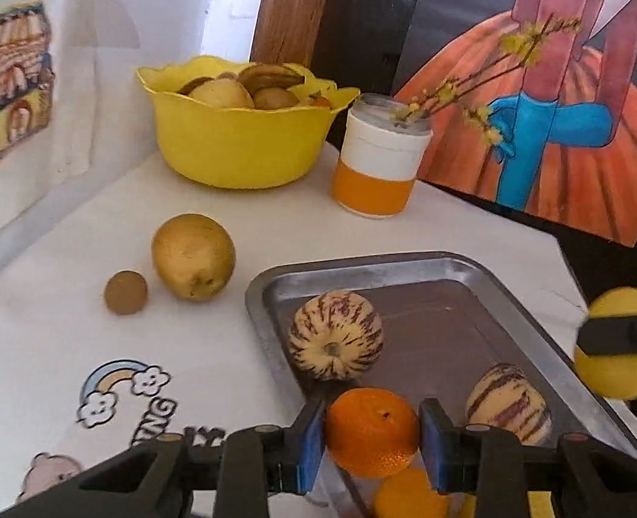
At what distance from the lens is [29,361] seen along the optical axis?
0.211m

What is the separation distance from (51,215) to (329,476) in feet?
0.951

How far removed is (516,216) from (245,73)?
1.918ft

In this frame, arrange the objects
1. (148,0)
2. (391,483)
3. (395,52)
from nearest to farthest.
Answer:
(391,483) → (148,0) → (395,52)

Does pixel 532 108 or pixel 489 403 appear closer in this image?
pixel 489 403

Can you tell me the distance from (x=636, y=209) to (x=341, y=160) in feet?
2.227

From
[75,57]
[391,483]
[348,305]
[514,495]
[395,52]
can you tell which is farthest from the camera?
[395,52]

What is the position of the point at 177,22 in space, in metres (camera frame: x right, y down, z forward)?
(-0.159, -0.258, 0.422)

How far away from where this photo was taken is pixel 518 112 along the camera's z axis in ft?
2.218

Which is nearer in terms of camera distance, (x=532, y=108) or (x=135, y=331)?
(x=135, y=331)

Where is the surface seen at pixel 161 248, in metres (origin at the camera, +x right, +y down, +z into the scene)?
(-0.096, -0.008, 0.263)

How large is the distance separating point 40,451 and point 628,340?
0.889ft

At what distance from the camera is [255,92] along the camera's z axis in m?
0.434

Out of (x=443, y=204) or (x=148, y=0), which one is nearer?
(x=148, y=0)

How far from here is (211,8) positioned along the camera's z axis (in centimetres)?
47.4

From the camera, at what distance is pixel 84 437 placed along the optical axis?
185 mm

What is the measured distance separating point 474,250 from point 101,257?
33.2 centimetres

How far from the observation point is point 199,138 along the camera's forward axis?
1.174 ft

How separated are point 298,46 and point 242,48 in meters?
0.071

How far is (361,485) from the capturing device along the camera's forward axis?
7.59 inches

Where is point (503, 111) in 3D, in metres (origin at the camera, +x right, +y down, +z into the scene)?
(0.303, -0.256, 0.680)

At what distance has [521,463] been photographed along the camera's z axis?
0.246ft

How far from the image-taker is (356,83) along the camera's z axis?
2.298 feet
